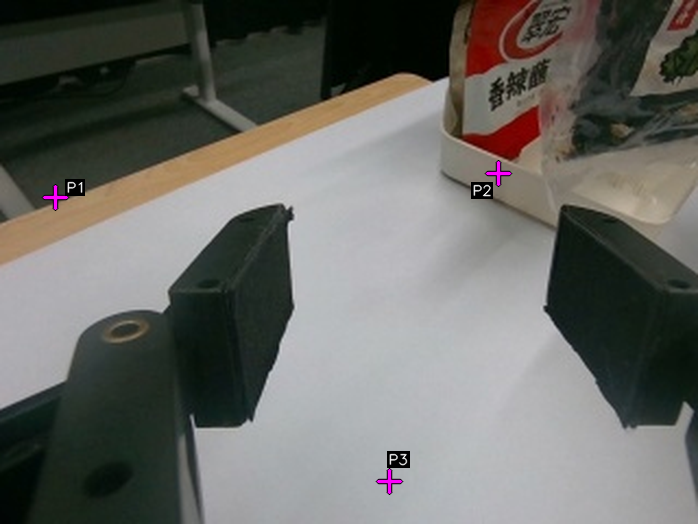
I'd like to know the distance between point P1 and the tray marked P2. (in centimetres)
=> The real-world distance between point P1 and the tray marked P2 is approximately 146.6 centimeters.
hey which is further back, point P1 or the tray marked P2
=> Out of point P1 and the tray marked P2, the one further from the camera is point P1.
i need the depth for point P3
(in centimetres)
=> Point P3 sits 26.2 centimeters from the camera.
